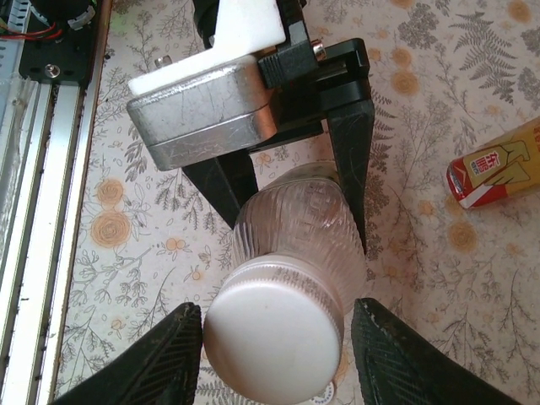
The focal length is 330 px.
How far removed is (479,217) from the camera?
40.7 cm

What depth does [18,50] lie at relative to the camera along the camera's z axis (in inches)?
14.59

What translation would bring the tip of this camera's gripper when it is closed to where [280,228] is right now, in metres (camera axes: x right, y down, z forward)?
(0.002, -0.023, 0.039)

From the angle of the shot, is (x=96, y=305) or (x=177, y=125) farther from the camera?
(x=96, y=305)

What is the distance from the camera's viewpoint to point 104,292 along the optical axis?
0.327 meters

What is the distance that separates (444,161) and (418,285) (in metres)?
0.164

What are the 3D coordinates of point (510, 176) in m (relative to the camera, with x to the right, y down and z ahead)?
(0.238, -0.029, 0.323)

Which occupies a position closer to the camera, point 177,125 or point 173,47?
point 177,125

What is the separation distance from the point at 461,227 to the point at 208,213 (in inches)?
12.03

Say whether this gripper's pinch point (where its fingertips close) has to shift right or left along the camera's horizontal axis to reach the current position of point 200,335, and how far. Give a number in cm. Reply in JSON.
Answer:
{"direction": "left", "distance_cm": 2.3}

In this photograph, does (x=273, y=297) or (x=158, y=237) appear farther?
(x=158, y=237)

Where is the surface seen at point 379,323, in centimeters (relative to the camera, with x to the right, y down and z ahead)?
(2.5, 2.7, 7.4)

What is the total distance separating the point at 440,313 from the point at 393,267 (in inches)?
2.86

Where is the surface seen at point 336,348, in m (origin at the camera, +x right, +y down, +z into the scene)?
(0.017, 0.038, 0.087)

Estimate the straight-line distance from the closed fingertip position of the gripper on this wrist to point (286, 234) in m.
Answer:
0.041

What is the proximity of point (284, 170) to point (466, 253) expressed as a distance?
0.788 feet

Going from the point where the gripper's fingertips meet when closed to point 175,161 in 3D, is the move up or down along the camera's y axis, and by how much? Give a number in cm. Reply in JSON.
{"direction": "up", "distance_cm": 4.6}

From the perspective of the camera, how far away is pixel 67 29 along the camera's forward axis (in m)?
0.375

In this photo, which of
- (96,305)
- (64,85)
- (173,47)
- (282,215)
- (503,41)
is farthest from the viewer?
(503,41)

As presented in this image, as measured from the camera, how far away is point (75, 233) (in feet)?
1.102

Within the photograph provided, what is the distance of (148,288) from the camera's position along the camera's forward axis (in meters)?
0.334

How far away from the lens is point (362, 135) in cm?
14.3

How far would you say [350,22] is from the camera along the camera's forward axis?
45.4 centimetres

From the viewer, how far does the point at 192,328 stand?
0.285 feet

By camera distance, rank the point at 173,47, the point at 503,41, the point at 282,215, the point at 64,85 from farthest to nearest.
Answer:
1. the point at 503,41
2. the point at 173,47
3. the point at 64,85
4. the point at 282,215

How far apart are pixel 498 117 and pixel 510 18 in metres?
0.180

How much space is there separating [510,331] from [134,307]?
0.419 metres
